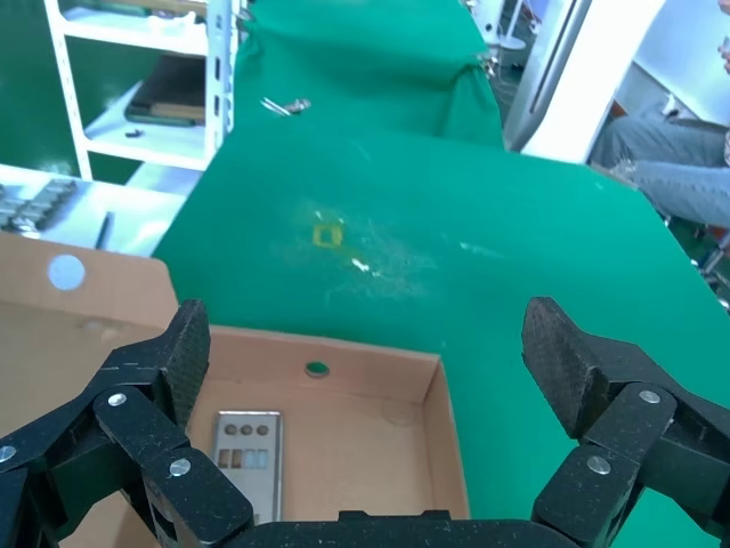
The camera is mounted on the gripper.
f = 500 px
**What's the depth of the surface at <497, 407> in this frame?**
15.9 inches

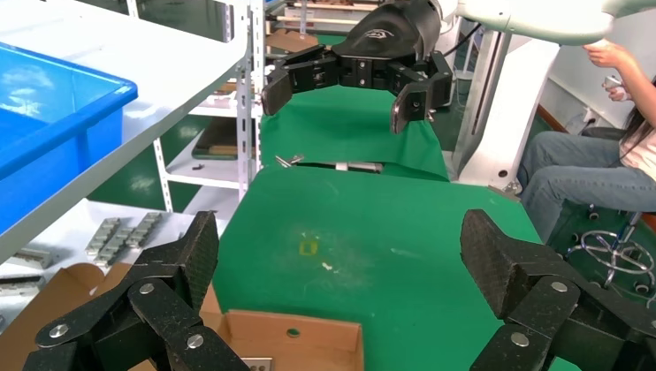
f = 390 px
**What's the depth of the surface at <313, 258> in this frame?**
25.9 inches

